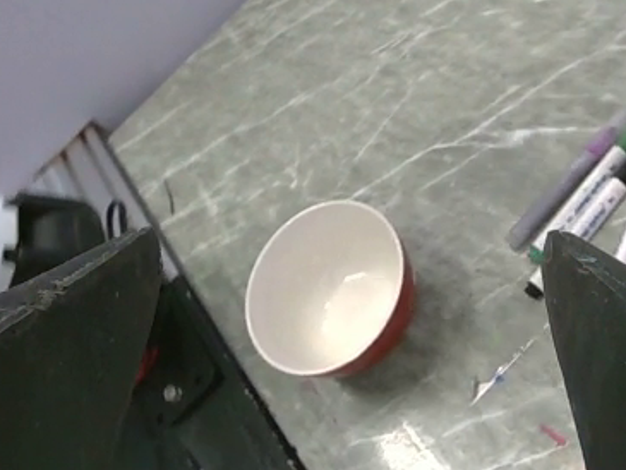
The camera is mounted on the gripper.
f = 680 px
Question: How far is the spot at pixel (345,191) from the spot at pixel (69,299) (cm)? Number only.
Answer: 43.5

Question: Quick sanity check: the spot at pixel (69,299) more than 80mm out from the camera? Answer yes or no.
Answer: yes

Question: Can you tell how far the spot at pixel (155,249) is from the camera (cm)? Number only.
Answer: 15.4

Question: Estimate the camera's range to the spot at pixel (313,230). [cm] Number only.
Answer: 47.0

